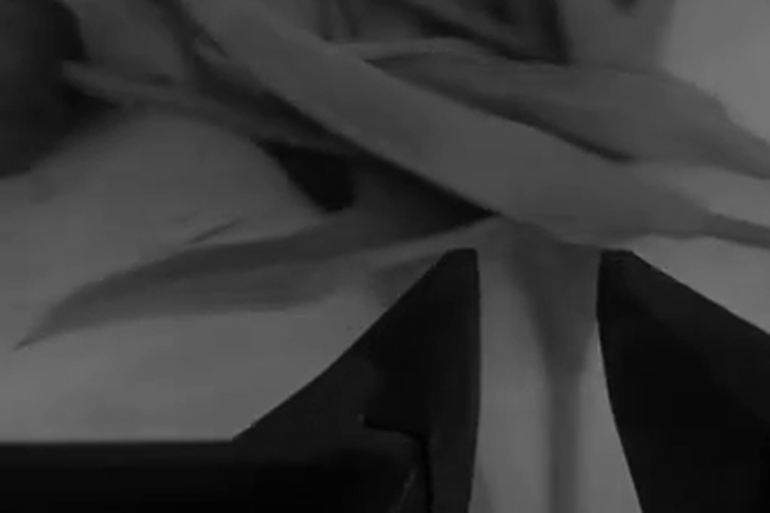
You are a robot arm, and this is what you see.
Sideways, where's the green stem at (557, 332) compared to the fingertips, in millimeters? 6 millimeters right
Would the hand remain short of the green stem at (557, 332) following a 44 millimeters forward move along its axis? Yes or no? No
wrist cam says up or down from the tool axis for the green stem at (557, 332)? Down
